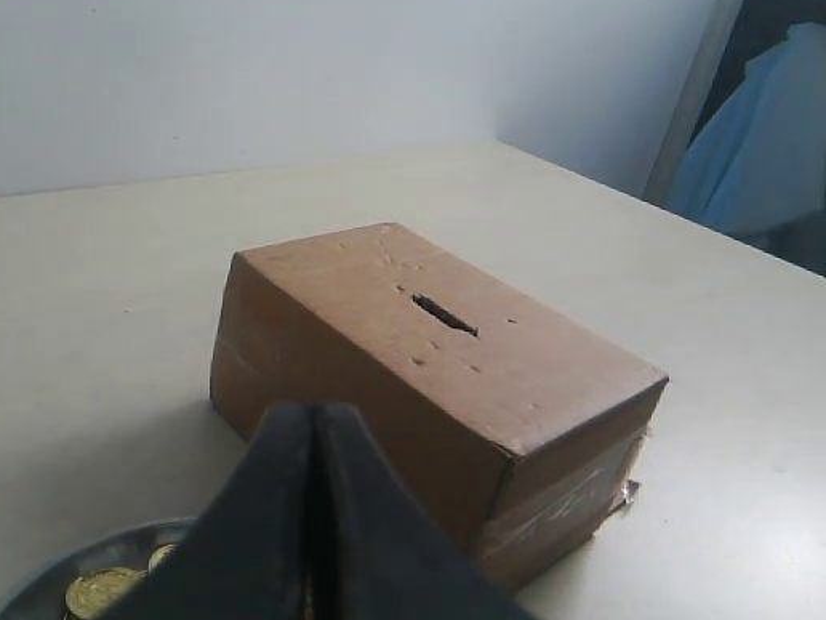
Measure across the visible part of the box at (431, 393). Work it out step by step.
Physical span: about 23.3 cm
Edge pixels: (228, 278), (615, 497)
Span in the image = sqrt((615 - 228)^2 + (497 - 278)^2) = 445 px
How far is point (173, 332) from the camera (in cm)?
54.9
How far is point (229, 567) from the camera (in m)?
0.074
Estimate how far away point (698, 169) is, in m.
1.730
